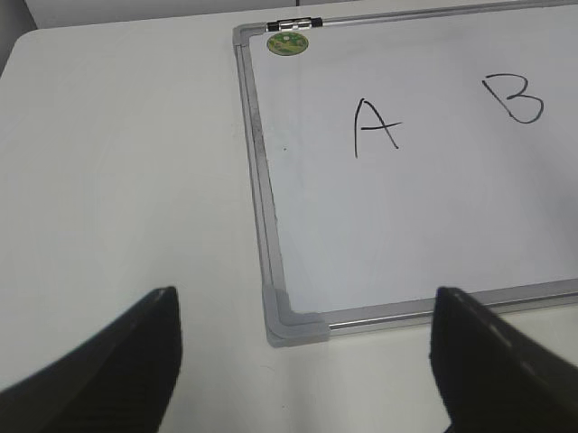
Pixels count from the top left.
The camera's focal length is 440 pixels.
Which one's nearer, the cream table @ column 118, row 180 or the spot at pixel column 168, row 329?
The spot at pixel column 168, row 329 is closer to the camera.
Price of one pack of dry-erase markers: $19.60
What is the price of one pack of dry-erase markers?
One pack of dry-erase markers costs $19.60.
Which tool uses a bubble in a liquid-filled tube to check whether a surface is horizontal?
A spirit level uses a bubble in a tube to show whether a surface is horizontal.
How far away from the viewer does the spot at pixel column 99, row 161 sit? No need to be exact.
Depth: 46 centimeters.
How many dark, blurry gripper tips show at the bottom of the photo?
Two
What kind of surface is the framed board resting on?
A plain, pale tabletop
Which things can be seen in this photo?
A whiteboard with a grey frame and dark handwritten marks, a small green oval at its top edge, and two dark, blurry gripper tips.
